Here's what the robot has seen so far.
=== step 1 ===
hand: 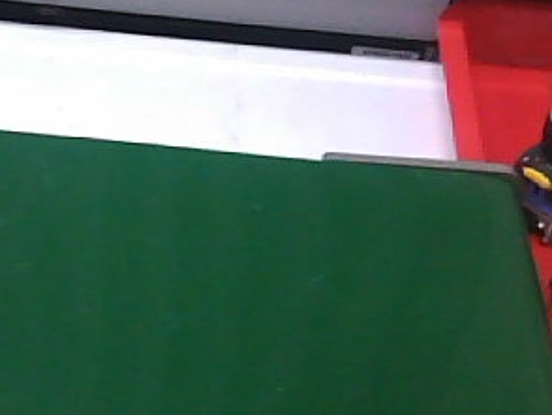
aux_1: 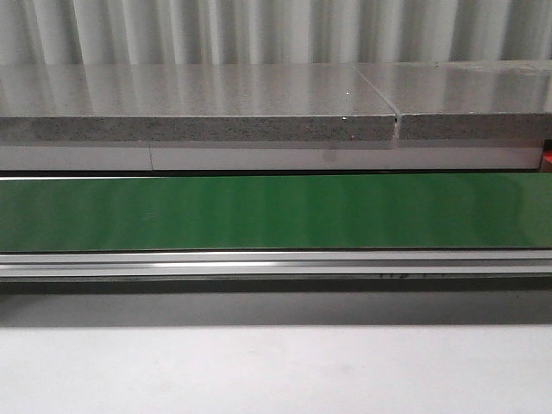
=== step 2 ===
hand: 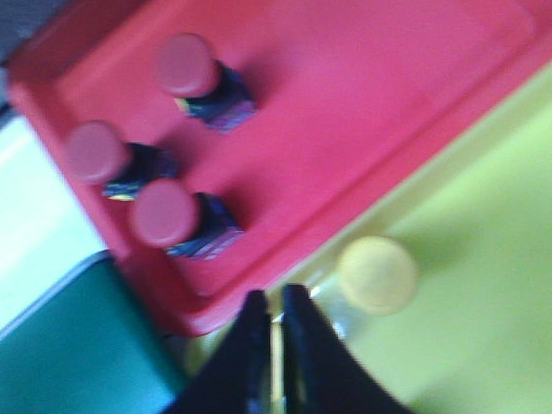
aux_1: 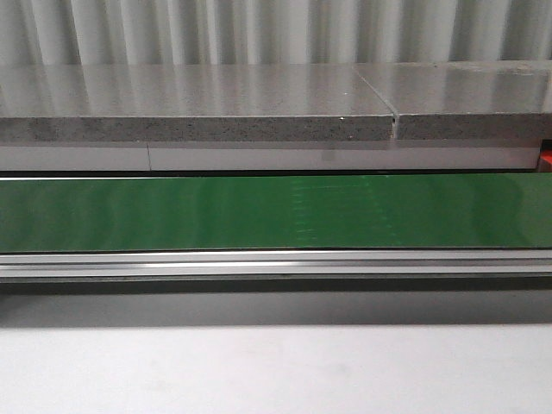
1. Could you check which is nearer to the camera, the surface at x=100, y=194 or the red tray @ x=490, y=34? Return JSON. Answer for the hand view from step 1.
{"estimate": "surface at x=100, y=194"}
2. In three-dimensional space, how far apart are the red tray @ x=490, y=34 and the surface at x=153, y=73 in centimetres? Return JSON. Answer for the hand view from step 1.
{"estimate_cm": 18.6}
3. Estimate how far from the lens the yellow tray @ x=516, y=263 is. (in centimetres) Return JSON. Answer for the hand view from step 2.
{"estimate_cm": 29.0}
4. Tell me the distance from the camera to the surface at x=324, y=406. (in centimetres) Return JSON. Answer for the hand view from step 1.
{"estimate_cm": 29.4}
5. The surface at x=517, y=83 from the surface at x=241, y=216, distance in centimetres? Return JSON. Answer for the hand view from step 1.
{"estimate_cm": 25.1}
